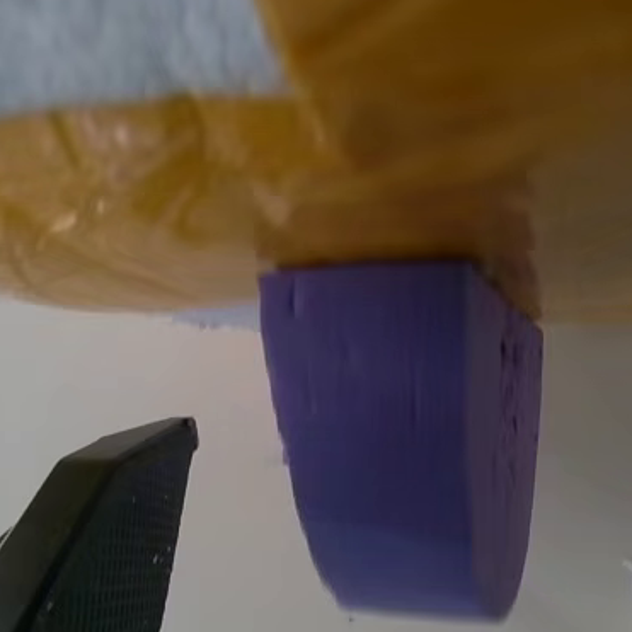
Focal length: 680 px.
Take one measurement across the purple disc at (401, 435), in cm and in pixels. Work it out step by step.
True size ≈ 4.1 cm
Endpoints: (401, 261), (401, 614)
Size in the image = 614 - 261 = 353 px
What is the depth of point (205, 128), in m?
0.044
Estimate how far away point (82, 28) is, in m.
0.042
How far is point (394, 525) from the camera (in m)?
0.074
